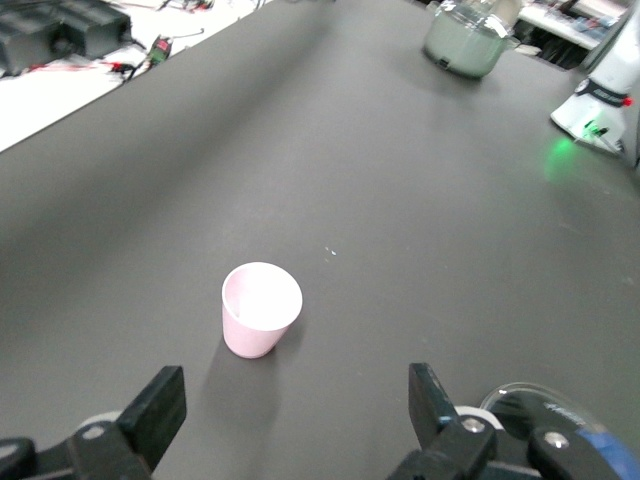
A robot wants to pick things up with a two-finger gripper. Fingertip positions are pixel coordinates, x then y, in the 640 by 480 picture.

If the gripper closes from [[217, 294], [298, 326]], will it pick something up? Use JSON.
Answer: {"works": true}

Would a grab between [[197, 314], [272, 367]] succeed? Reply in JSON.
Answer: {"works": false, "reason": "slips"}

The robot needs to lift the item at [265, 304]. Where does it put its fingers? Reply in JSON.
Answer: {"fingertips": [[213, 300], [298, 326]]}

